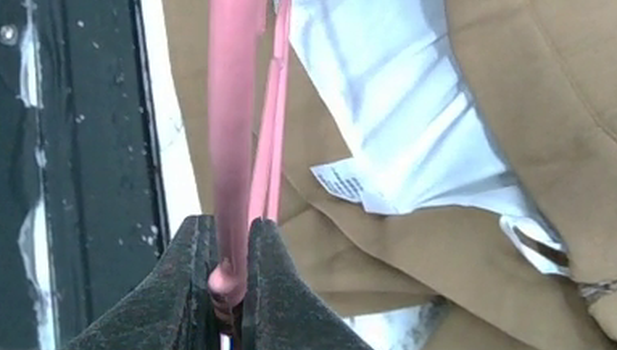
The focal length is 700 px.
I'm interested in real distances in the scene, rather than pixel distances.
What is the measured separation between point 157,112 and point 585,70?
0.220 meters

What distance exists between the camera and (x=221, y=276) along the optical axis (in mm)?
108

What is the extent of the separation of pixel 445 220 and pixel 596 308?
0.070m

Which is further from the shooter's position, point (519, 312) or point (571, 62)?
point (571, 62)

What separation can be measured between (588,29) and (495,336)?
0.143 metres

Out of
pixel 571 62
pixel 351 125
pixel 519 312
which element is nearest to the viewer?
pixel 519 312

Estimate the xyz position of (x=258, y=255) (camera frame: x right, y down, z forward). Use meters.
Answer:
(-0.008, 0.013, 0.117)

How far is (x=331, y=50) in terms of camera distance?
35.9 centimetres

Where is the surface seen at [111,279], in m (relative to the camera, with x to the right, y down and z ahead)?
(-0.104, 0.055, 0.367)

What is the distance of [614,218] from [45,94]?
30.2cm

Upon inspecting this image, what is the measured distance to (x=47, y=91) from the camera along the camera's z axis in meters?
0.396

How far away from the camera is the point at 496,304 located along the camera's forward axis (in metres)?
0.273

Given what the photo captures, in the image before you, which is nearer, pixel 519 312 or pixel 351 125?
pixel 519 312

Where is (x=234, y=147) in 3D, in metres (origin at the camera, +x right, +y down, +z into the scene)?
(-0.010, -0.004, 0.097)

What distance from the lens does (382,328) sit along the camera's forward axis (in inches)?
13.68

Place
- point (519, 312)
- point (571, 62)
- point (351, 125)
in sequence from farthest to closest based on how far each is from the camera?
point (351, 125) > point (571, 62) > point (519, 312)

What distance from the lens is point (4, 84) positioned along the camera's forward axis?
39.7 centimetres

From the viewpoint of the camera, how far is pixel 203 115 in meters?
0.380

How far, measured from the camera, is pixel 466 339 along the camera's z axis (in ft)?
1.068

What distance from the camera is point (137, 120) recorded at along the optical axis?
1.269 ft

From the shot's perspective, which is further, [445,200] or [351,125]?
[351,125]

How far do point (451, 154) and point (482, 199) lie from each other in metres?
0.034

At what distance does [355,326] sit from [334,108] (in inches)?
4.27
